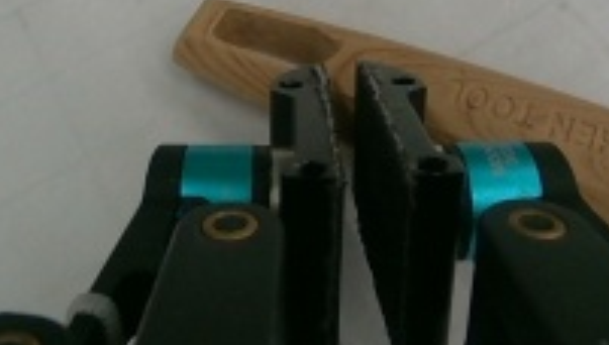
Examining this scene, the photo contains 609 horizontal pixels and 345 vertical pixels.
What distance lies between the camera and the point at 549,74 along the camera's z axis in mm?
124

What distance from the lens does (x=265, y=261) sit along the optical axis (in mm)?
63

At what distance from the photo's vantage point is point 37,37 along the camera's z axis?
0.13m

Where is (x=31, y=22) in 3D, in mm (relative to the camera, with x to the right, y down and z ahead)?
(-57, -31, 131)

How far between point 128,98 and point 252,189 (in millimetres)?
54

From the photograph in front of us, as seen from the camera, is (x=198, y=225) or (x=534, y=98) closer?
(x=198, y=225)

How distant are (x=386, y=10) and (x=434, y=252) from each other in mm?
68

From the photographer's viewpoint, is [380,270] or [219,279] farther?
[380,270]

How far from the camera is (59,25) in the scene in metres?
0.13

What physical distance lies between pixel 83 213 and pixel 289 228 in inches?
2.19

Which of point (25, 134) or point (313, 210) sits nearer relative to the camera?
point (313, 210)

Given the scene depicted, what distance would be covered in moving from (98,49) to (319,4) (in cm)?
4.6

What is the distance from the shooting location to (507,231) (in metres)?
0.07

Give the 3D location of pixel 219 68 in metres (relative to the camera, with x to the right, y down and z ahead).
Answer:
(-0.016, -0.020, 0.122)

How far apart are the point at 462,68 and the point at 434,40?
0.03 meters

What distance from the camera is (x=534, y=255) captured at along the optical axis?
2.55 inches

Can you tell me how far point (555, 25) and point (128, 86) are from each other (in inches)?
3.30

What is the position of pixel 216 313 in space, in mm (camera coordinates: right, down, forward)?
(-7, 12, 57)

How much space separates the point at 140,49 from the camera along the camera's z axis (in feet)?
0.42

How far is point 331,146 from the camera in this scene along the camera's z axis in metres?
0.08

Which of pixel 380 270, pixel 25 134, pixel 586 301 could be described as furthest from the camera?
pixel 25 134

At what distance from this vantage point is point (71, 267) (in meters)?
0.11

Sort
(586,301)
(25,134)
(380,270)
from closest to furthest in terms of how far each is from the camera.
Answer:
(586,301), (380,270), (25,134)
